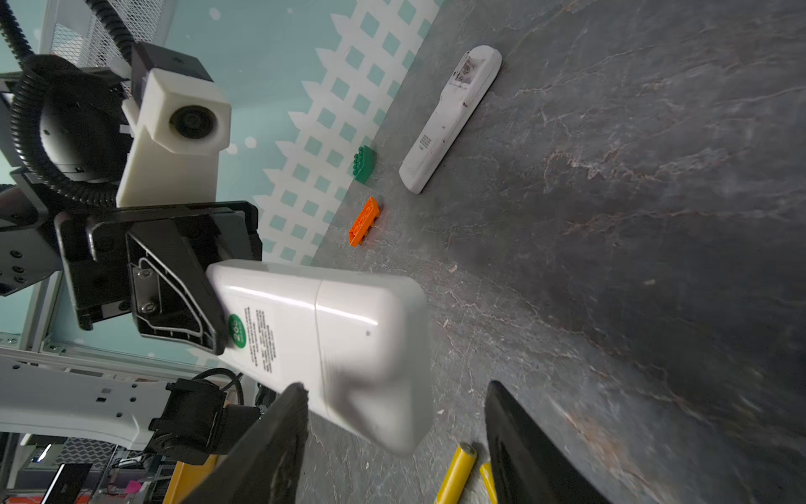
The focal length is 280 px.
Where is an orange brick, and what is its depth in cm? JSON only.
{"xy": [364, 220], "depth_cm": 39.2}
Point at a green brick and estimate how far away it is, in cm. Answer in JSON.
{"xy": [364, 163], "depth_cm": 47.2}
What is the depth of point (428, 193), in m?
0.296
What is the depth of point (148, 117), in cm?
13.8
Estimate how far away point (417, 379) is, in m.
0.089
